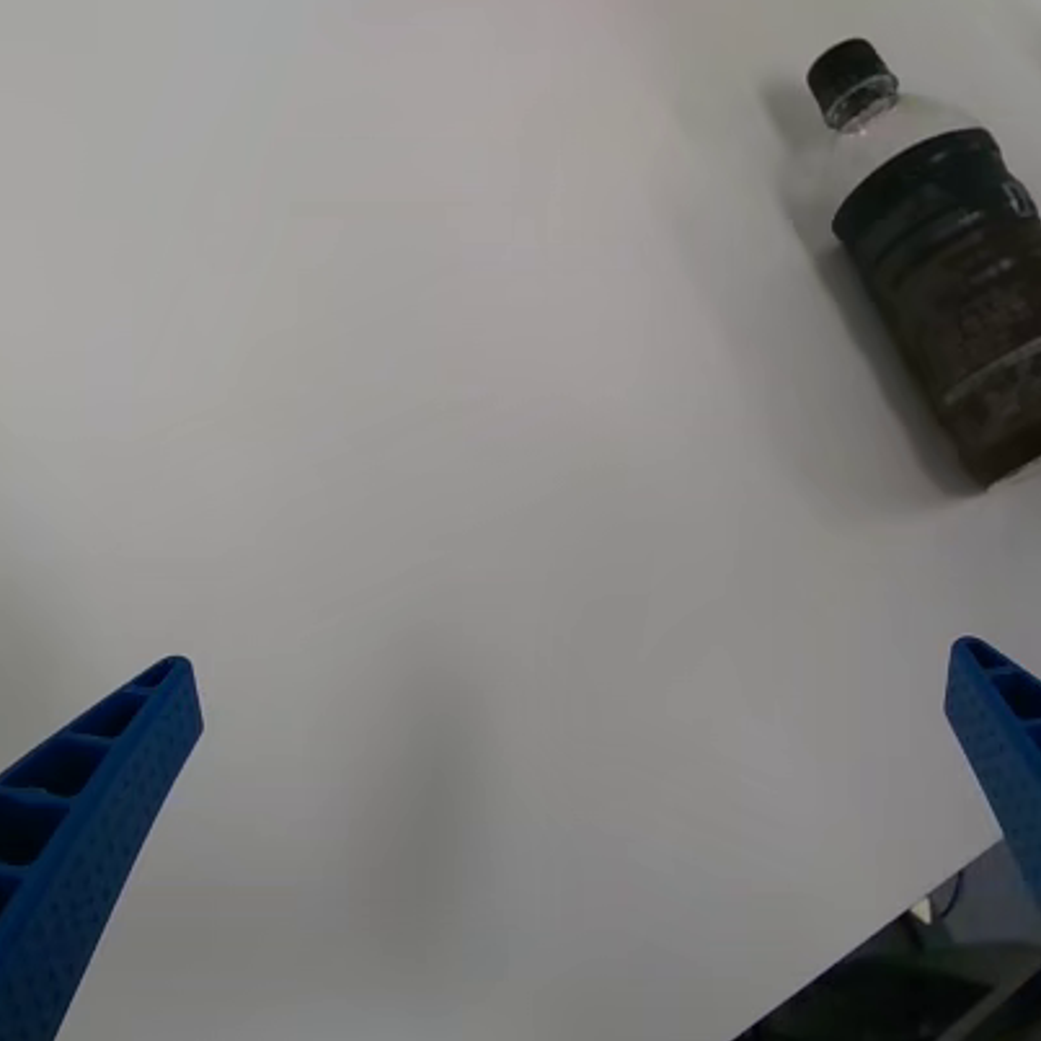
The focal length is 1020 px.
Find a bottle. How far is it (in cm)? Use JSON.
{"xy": [998, 329], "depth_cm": 35.1}
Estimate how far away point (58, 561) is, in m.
0.269
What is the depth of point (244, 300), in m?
0.320
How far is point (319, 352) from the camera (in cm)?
32.1
